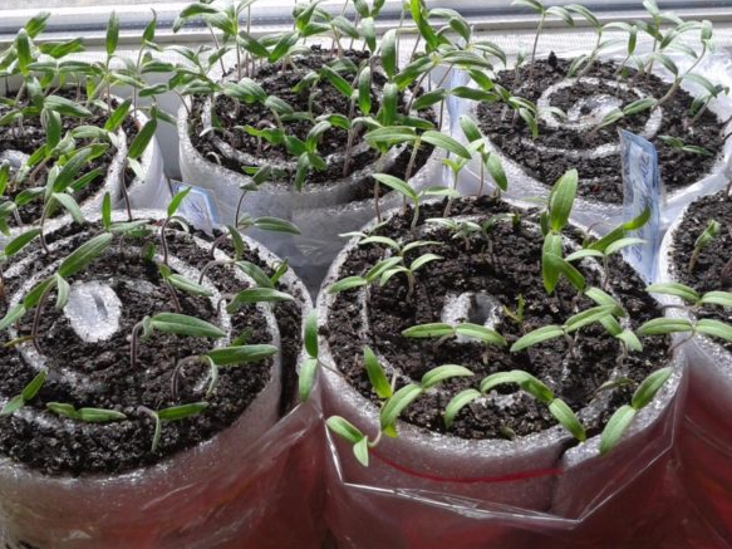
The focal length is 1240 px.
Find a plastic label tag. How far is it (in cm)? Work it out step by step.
Location: (640, 199)
Edges: (634, 133), (648, 282)
Size in the image = √((648 - 634)² + (282 - 133)²) = 150 px
Actual size ≈ 5.5 cm
Distance from the camera = focal length · actual size / size in the image = 1240 · 5.5 / 150 = 45.5 cm
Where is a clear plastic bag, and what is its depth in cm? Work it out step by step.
Location: (541, 475)
Edges: (327, 501), (681, 486)
Size in the image = √((681 - 327)² + (501 - 486)²) = 354 px
Actual size ≈ 12.4 cm
Distance from the camera = focal length · actual size / size in the image = 1240 · 12.4 / 354 = 43.4 cm
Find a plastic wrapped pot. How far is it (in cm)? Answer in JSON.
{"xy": [117, 457], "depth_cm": 41.5}
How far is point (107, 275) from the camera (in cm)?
47.7
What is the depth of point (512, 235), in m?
0.480
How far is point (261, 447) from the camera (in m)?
0.436
